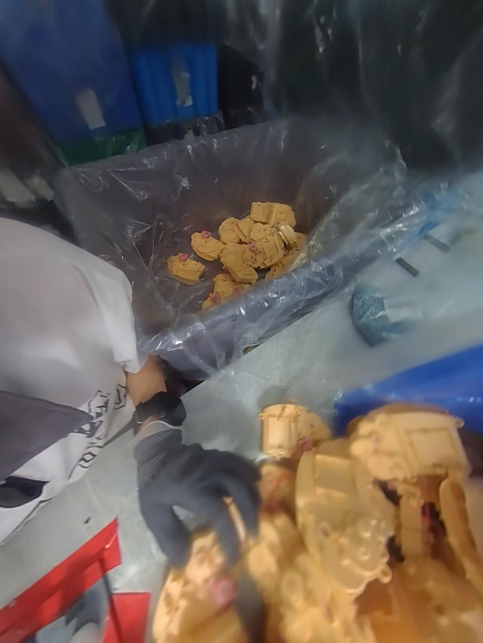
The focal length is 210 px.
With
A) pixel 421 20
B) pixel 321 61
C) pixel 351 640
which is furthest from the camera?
pixel 321 61

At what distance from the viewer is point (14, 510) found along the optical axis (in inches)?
8.22

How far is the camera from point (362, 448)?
0.757ft

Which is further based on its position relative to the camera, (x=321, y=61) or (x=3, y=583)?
(x=321, y=61)

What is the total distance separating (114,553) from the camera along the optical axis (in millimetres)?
253

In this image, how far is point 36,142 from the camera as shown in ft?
2.76

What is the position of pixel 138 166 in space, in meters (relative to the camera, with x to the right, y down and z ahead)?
(-0.207, -0.312, 0.417)

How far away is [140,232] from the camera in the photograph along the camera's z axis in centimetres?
46.0

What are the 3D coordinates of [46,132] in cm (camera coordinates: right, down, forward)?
(-81.0, -78.4, 86.5)

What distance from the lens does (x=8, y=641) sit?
21.4 centimetres

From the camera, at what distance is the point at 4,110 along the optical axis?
77.9 centimetres

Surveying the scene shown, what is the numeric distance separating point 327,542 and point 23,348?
28.2cm

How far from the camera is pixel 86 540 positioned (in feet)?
0.85

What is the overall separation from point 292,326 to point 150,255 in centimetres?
38.5

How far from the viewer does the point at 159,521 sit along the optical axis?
19.9cm

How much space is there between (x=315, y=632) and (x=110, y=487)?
268 millimetres

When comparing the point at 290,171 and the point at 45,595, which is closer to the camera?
the point at 45,595

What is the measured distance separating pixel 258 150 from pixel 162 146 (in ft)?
0.80

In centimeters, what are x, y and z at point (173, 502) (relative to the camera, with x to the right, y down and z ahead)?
(-6.6, 17.6, 20.2)

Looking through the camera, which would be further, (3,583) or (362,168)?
(362,168)

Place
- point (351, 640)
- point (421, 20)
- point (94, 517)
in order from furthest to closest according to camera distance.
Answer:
point (421, 20)
point (94, 517)
point (351, 640)

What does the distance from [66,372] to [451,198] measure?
641 mm

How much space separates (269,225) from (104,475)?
612 mm
